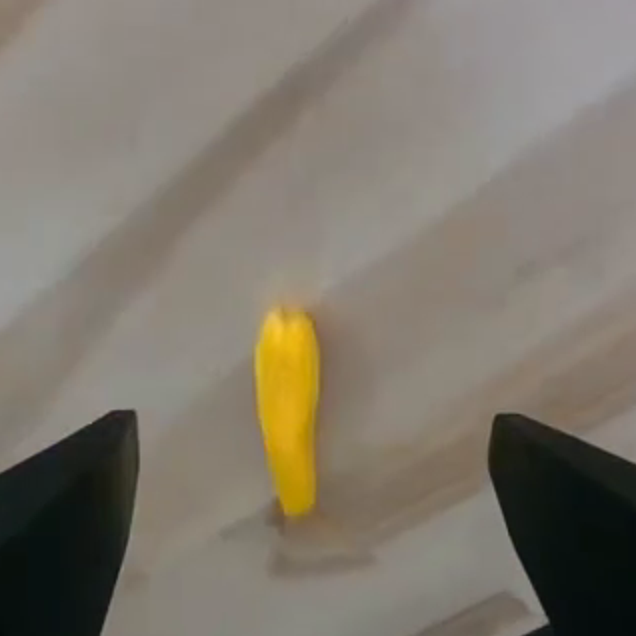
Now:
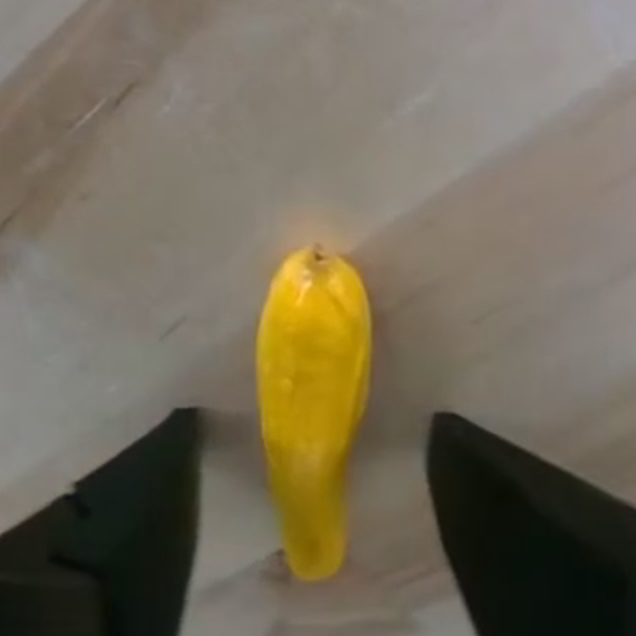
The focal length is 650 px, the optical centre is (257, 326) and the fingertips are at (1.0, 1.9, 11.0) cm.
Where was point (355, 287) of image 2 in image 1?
[306, 328]
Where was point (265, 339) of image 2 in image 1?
[259, 359]
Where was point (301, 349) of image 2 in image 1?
[278, 366]
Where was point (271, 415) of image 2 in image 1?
[263, 405]
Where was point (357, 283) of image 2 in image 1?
[308, 326]
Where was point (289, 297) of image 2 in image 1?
[270, 336]
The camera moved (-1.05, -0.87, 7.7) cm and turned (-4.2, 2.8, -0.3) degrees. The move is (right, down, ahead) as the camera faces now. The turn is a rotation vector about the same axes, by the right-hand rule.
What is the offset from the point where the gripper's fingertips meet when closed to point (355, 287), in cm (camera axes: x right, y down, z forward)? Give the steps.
Match in image 1: (306, 328)
Lens distortion: small
Without the rotation = (306, 328) rotated by (4.2, -2.8, 0.3) degrees = (274, 280)
Parallax in x = 274 − 355 = -81 px
Pixels from centre = 274 − 257 = 17 px
Depth = (focal length × move right − pixels from centre × move ahead) ÷ parallax = (650 × (-1.05) − 17 × 7.7) ÷ (-81) = (-682.5 − 130.9) ÷ (-81) = -813.4 ÷ (-81) = 10.0 cm
Right of the camera = (x − centre x) × depth ÷ focal length = (355 − 257) × 10.0 ÷ 650 = 1.5 cm
Down from the camera = (y − centre y) × depth ÷ focal length = (287 − 326) × 10.0 ÷ 650 = -0.6 cm
From the fingertips = (right, down, depth) − fingertips = (1.5, -0.6, 10.0) − (1.0, 1.9, 11.0) = (0.5, -2.5, -1.0) cm
Between the fingers? no
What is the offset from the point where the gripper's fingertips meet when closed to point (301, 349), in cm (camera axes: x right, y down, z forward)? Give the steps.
Match in image 1: (278, 366)
Lens distortion: small
Without the rotation = (278, 366) rotated by (4.2, -2.8, 0.3) degrees = (246, 318)
Parallax in x = 246 − 301 = -55 px
Pixels from centre = 246 − 257 = -11 px
Depth = (focal length × move right − pixels from centre × move ahead) ÷ parallax = (650 × (-1.05) − (-11) × 7.7) ÷ (-55) = (-682.5 − (-84.7)) ÷ (-55) = -597.8 ÷ (-55) = 10.9 cm
Right of the camera = (x − centre x) × depth ÷ focal length = (301 − 257) × 10.9 ÷ 650 = 0.7 cm
Down from the camera = (y − centre y) × depth ÷ focal length = (349 − 326) × 10.9 ÷ 650 = 0.4 cm
From the fingertips = (right, down, depth) − fingertips = (0.7, 0.4, 10.9) − (1.0, 1.9, 11.0) = (-0.3, -1.5, -0.1) cm
Between the fingers? maybe
